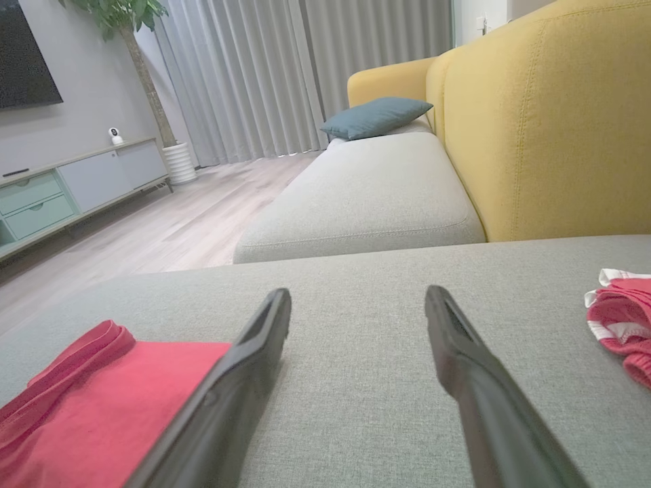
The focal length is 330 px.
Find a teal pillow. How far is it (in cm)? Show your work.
Pixel: (366, 120)
Edges: (330, 134), (423, 101)
Apparent size = sqrt((423 - 330)^2 + (134 - 101)^2) = 99 px
Physical size ≈ 50.8 cm
Depth = focal length * physical size / apparent size = 330 * 50.8 / 99 = 169.3 cm
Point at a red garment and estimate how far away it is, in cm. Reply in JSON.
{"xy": [76, 429], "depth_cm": 25.1}
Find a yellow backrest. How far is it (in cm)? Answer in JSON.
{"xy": [577, 99], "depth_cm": 46.1}
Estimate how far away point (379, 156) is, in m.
1.141
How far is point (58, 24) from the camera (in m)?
2.358
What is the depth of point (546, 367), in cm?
26.6
